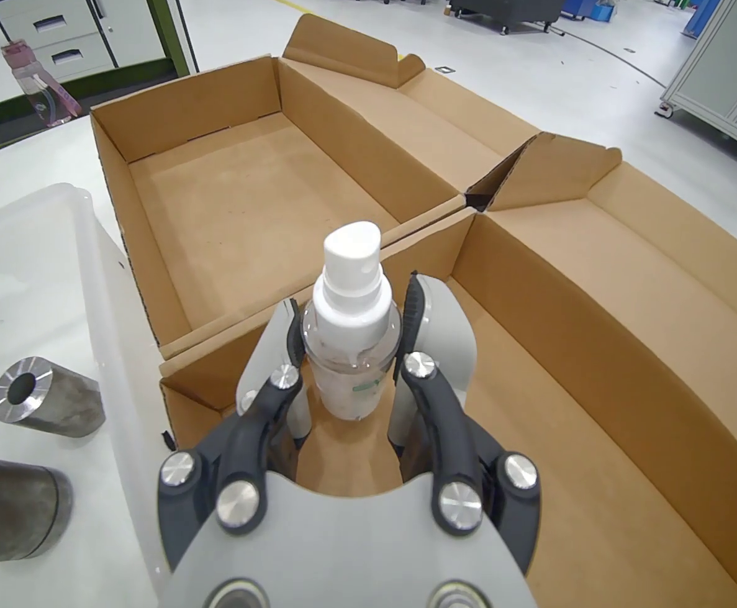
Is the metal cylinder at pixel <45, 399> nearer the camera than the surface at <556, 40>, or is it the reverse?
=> the metal cylinder at pixel <45, 399>
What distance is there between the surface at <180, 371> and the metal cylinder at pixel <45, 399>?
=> approximately 9 centimetres
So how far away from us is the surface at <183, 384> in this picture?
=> approximately 15 centimetres
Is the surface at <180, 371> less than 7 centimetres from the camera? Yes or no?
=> no
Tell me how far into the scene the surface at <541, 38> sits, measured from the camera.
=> approximately 220 centimetres
